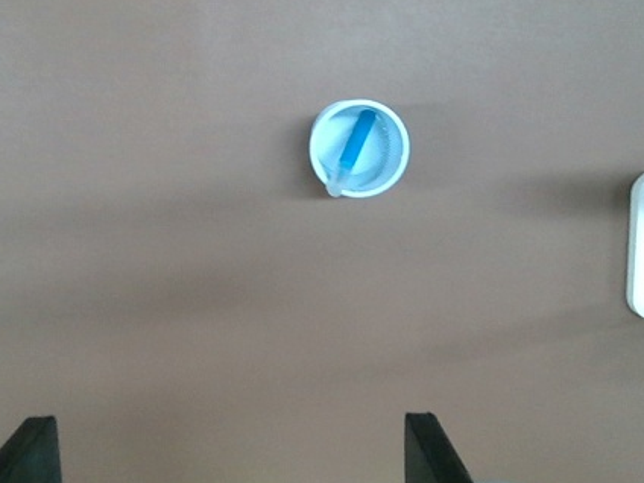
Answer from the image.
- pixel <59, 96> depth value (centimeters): 60.2
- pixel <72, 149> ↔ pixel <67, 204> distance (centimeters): 6.1
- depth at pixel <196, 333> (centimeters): 67.2
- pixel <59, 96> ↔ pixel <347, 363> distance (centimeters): 43.6
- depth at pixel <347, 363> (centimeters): 68.8
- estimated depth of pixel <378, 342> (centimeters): 68.3
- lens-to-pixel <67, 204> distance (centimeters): 63.0
